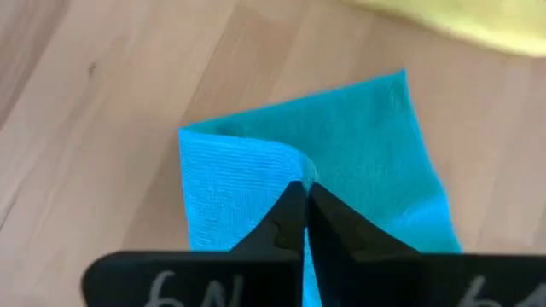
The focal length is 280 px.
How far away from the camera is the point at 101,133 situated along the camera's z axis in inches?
6.55

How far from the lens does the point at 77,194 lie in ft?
0.532

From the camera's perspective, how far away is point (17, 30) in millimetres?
161

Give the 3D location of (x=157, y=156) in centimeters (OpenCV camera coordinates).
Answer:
(-7.1, 0.2, 17.1)

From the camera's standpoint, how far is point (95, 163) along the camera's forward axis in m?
0.165

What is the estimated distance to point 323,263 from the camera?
0.067 meters

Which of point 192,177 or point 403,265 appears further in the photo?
point 192,177

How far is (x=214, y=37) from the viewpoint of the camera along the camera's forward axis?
0.182 metres

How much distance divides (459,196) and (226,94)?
188 millimetres

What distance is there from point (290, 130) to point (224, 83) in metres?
0.053

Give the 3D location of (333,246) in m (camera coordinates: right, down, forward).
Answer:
(0.014, 0.021, 0.063)

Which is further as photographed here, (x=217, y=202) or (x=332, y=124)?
(x=332, y=124)

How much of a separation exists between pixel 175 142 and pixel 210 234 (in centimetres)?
6.0

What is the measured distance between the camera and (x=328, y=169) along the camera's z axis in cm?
18.7

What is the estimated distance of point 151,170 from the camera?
0.170m

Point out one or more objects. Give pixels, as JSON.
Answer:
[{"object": "teal towel", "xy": [298, 176]}]

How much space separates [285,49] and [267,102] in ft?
0.129
